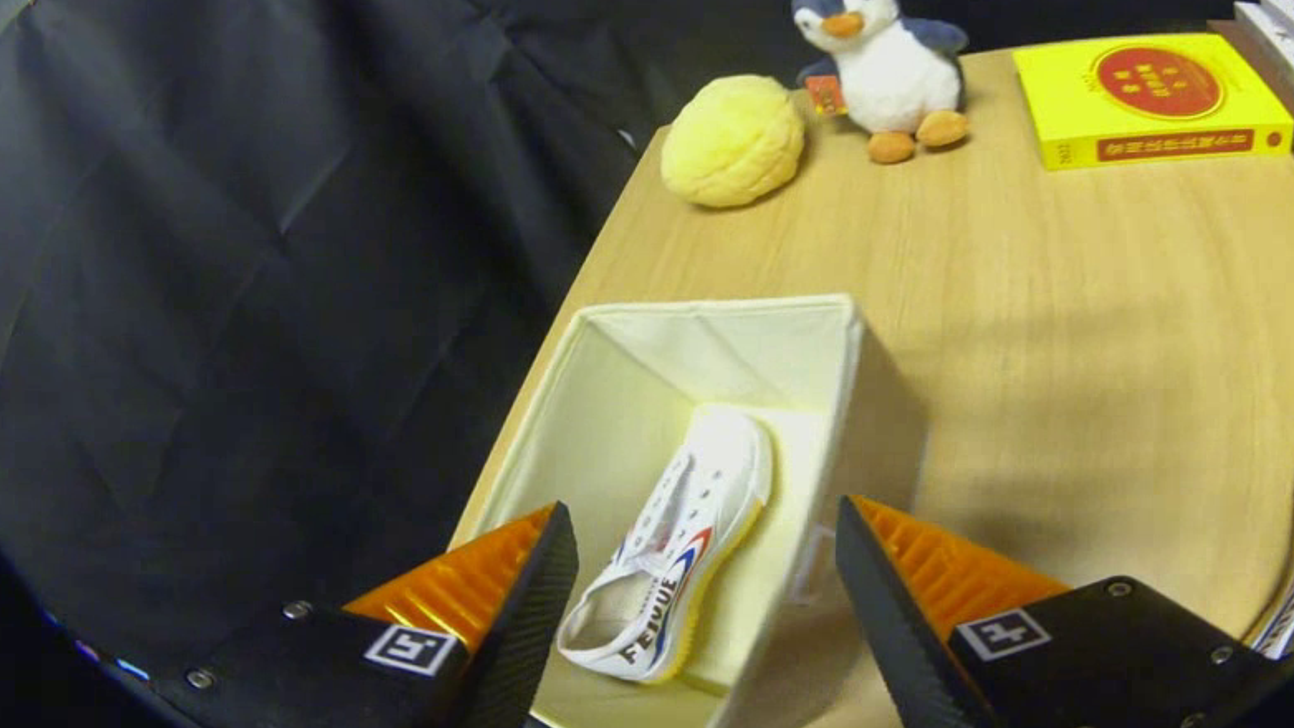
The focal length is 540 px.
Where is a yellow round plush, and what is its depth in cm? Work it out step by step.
Location: (732, 148)
Edges: (666, 140), (803, 140)
Size in the image = 803 - 666 = 137 px
Actual size: about 14.3 cm
Distance = focal length * actual size / size in the image = 540 * 14.3 / 137 = 56.4 cm
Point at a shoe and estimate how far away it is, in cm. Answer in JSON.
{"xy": [732, 478], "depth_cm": 33.6}
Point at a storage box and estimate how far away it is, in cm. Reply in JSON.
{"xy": [783, 358], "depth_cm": 29.9}
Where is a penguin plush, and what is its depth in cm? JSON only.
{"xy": [894, 52], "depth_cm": 43.5}
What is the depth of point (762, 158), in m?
0.525
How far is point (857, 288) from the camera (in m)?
0.445
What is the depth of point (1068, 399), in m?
0.286
